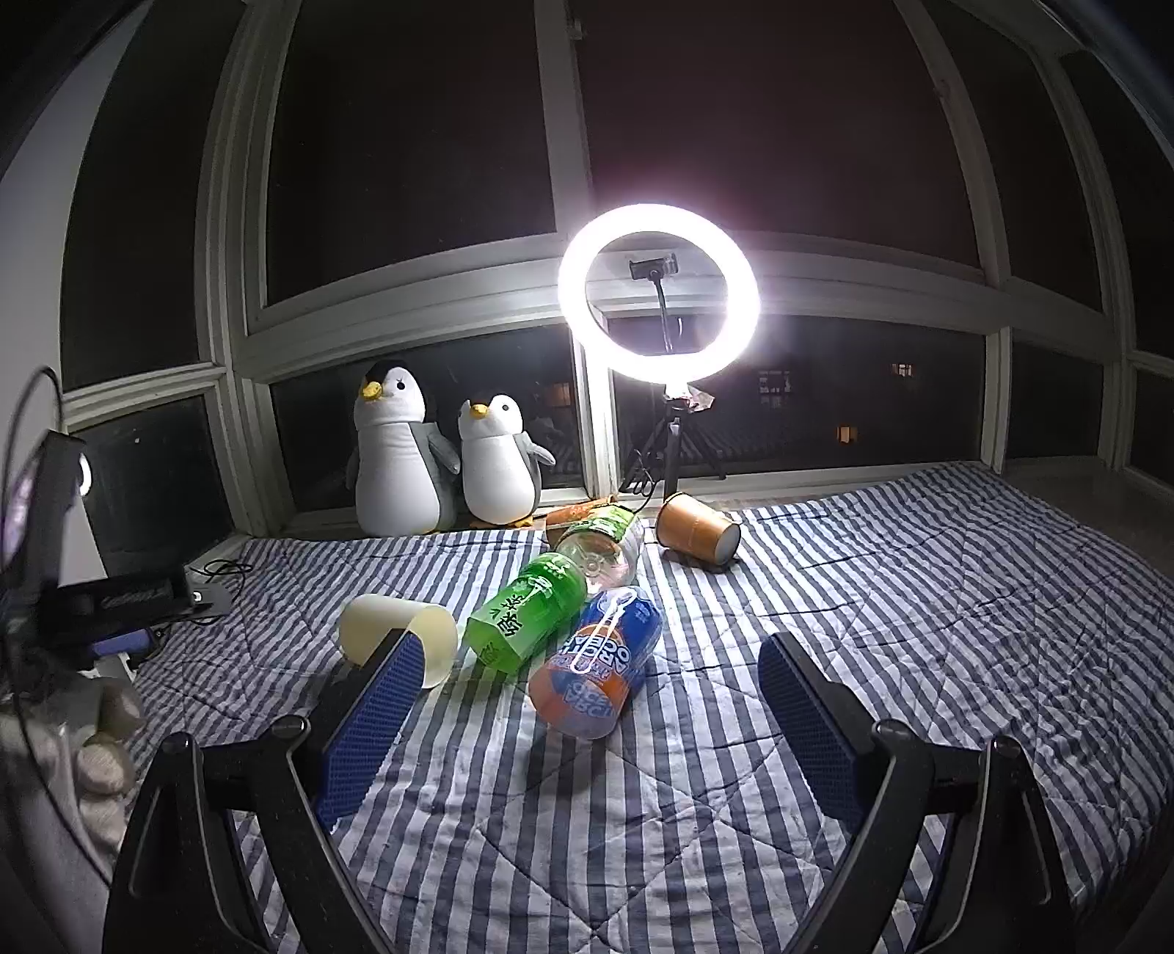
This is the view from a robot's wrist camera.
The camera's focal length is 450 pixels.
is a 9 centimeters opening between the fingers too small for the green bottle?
Nope

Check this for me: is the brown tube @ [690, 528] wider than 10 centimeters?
Nope

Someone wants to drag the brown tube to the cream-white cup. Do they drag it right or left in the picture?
left

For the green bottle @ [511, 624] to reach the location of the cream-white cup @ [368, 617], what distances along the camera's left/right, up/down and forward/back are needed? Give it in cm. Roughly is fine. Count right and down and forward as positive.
[-13, +0, -1]

